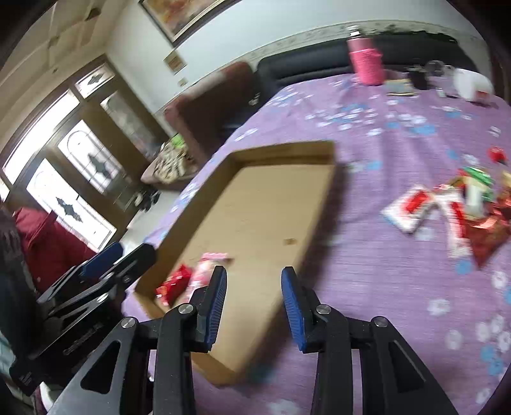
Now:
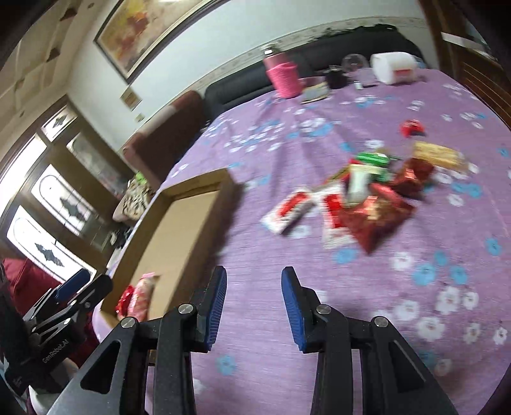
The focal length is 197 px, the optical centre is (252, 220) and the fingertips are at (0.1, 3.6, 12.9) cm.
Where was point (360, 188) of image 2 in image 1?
[476, 203]
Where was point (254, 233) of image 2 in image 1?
[373, 225]
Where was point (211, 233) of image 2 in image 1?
[320, 214]
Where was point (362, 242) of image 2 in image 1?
[477, 256]
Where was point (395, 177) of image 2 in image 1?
[497, 201]
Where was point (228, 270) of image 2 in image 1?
[344, 266]
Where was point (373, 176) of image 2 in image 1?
[482, 193]
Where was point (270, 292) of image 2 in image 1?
[400, 298]
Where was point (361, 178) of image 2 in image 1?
[476, 193]
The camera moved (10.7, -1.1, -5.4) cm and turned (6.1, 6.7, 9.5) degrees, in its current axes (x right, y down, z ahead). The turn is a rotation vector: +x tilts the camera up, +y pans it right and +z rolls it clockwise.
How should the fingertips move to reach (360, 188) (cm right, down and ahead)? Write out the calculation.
Match in image 1: (476, 203)
Lens distortion: too large to triangulate
Depth ~ 18.6 cm
Right of the camera ~ 11.6 cm
Down from the camera ~ -3.4 cm
From the fingertips = (right, down, depth) - fingertips = (11.6, -3.4, 18.6) - (0.1, 3.6, 12.9) = (11.5, -7.0, 5.7) cm
Between the fingers? no
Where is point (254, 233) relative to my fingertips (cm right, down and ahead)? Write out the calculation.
Match in image 1: (373, 225)
Lens distortion: too large to triangulate
Depth ~ 25.0 cm
Right of the camera = (x - centre x) * depth / focal length = (254 - 252) * 25.0 / 197 = 0.3 cm
Down from the camera = (y - centre y) * depth / focal length = (233 - 220) * 25.0 / 197 = 1.6 cm
From the fingertips = (right, down, depth) - fingertips = (0.3, 1.6, 25.0) - (0.1, 3.6, 12.9) = (0.2, -2.0, 12.1) cm
Between the fingers? no
